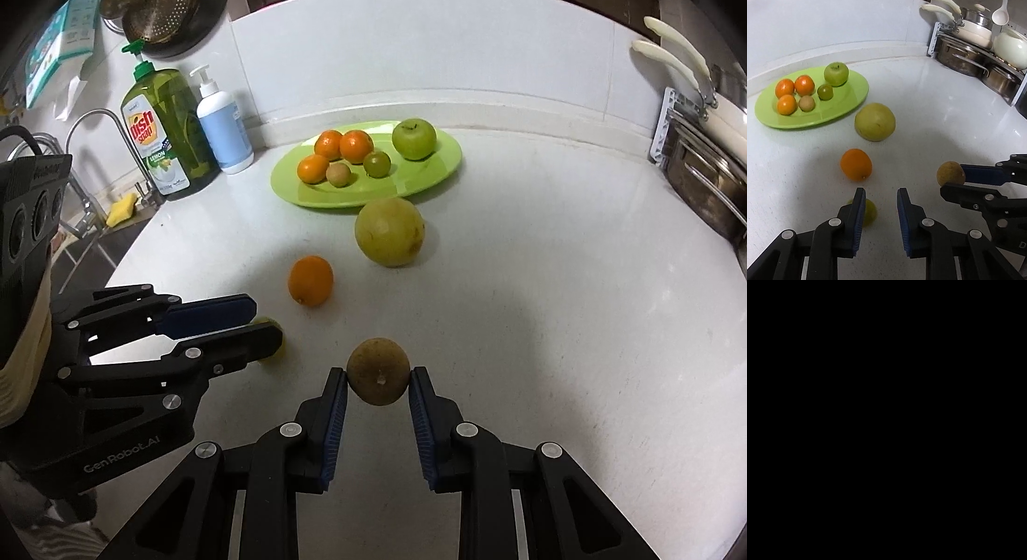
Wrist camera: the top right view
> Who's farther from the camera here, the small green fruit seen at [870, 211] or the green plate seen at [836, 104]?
The green plate, it's more distant.
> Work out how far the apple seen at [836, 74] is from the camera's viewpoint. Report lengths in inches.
10.6 in, roughly.
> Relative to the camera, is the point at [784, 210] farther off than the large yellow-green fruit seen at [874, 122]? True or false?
False.
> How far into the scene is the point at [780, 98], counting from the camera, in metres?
0.207 m.
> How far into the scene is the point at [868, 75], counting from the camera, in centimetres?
Roughly 36.6 cm.
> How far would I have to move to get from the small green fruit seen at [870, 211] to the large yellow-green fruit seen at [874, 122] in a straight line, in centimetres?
They're about 9.9 cm apart.
